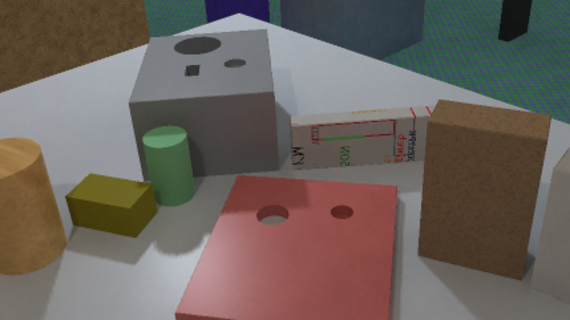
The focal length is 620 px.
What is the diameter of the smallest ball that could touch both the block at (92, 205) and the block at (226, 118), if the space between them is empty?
3 centimeters
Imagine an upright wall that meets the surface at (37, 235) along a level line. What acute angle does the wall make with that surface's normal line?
90°
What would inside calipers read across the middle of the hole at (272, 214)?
2 centimeters
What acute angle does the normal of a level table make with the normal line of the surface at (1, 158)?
0°
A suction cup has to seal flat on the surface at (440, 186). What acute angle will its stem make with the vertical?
90°
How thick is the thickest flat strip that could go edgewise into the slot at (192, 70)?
1 centimeter
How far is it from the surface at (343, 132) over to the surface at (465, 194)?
13 centimeters
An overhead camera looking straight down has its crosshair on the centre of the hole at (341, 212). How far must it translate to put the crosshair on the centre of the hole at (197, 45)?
20 centimeters
